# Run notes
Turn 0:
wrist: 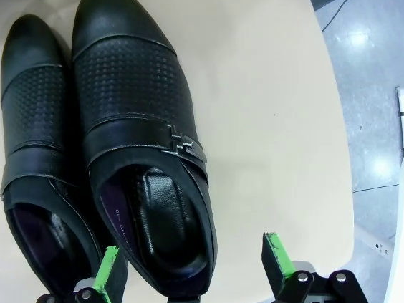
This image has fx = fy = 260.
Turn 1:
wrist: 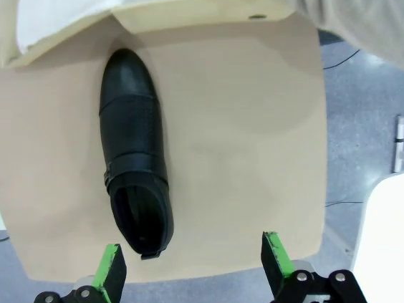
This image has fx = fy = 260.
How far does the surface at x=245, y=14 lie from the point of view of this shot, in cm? 29.5 cm.
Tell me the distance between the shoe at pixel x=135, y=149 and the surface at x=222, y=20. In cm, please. 20.6 cm.
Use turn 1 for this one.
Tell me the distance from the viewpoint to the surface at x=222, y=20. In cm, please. 32.3 cm.
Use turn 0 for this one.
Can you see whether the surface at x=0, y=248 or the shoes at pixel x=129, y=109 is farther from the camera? The surface at x=0, y=248.
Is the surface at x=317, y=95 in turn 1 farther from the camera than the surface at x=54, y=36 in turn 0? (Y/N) Y.
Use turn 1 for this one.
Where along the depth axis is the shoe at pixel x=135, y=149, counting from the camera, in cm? 29.0 cm.
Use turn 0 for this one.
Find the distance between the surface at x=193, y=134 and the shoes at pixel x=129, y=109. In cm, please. 5.5 cm.
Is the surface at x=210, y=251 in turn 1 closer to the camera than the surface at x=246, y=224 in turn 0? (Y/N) N.
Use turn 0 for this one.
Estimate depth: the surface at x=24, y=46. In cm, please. 17.5 cm.
